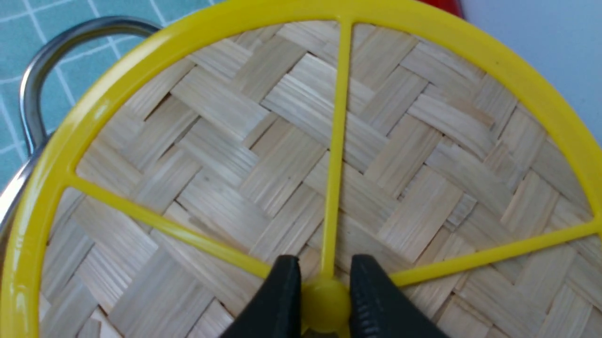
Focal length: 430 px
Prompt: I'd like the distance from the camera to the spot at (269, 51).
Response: 0.122 m

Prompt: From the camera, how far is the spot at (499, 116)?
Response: 0.117 m

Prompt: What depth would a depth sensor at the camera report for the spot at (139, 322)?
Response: 0.105 m

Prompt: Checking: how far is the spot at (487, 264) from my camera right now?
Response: 0.105 m

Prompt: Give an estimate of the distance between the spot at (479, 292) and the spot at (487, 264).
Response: 0.007 m

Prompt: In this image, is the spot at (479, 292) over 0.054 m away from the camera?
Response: yep

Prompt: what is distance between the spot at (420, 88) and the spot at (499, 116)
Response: 0.023 m

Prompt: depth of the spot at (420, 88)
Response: 0.119 m

